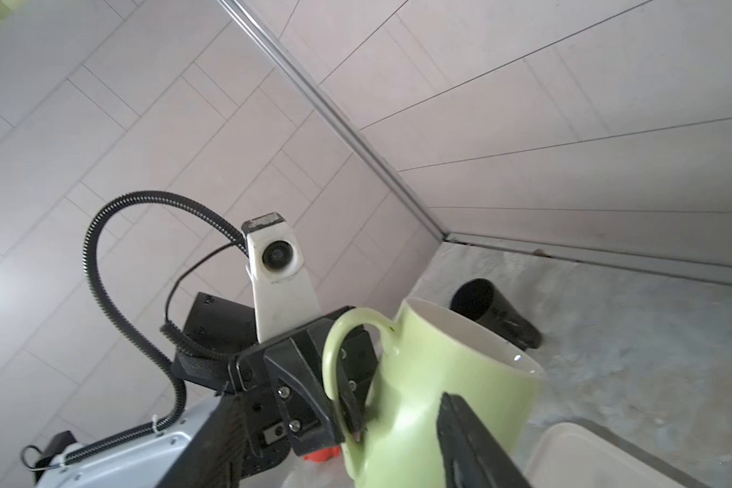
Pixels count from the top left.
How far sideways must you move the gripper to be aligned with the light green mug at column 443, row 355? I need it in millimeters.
49 to the right
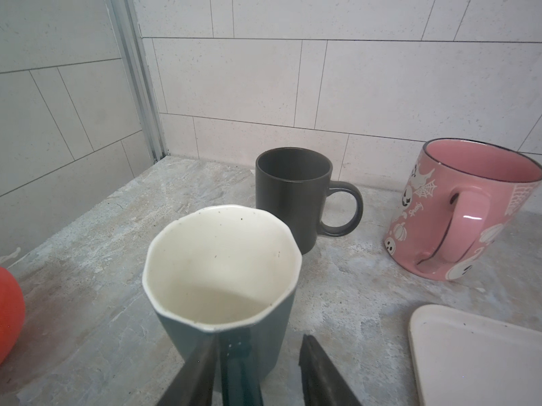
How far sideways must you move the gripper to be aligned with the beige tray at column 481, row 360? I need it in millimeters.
176 to the right
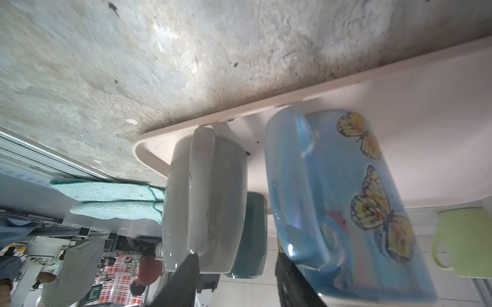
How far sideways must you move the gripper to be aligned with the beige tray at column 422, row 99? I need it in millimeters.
119 to the right
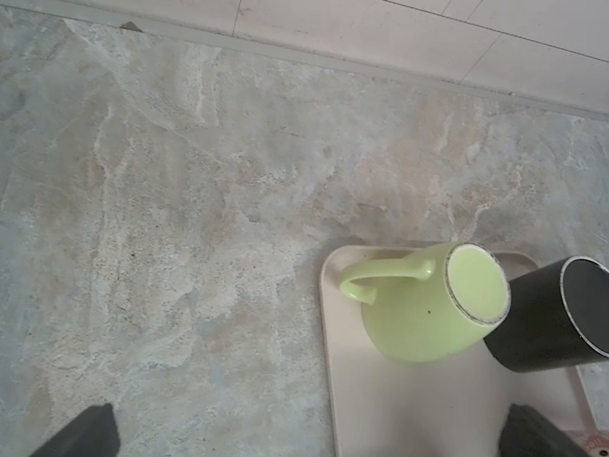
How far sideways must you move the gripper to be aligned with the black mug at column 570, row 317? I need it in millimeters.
207 to the right
